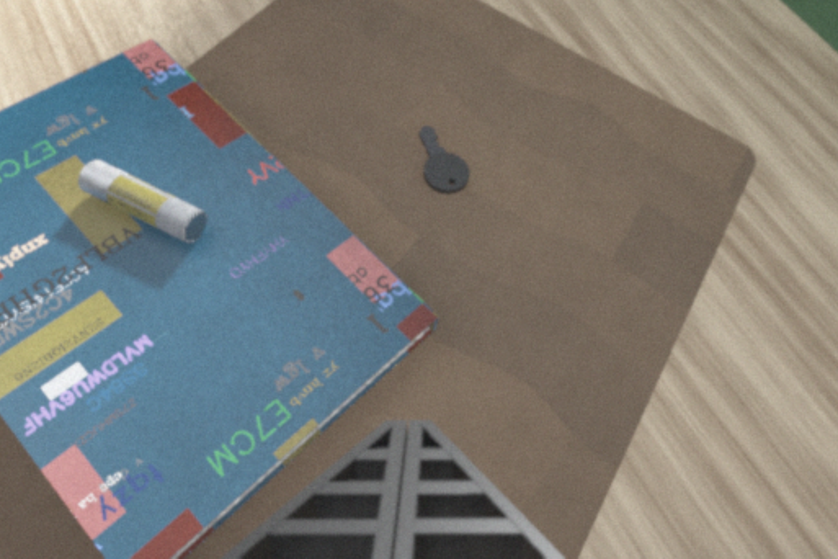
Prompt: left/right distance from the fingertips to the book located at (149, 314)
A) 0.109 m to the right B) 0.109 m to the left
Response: B

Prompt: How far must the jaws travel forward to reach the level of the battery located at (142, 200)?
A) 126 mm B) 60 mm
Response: A

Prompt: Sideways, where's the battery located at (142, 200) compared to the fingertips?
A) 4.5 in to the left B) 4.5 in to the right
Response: A

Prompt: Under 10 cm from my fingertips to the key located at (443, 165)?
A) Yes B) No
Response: B

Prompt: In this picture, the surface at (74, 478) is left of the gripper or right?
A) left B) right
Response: A

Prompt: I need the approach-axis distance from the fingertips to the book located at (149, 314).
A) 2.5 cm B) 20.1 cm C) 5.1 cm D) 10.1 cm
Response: D

